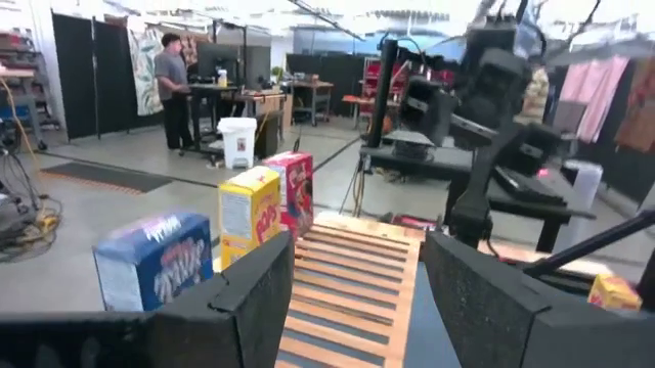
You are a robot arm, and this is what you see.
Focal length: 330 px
[INFO] the person @ (176, 87) depth from viewpoint: 4.14 m
[INFO] depth reading for the white bin @ (236, 140): 4.21 m
[INFO] depth at the spot at pixel (312, 57): 6.07 m
[INFO] far object the spot at pixel (0, 207) vs the spot at pixel (104, 153): The spot at pixel (104, 153)
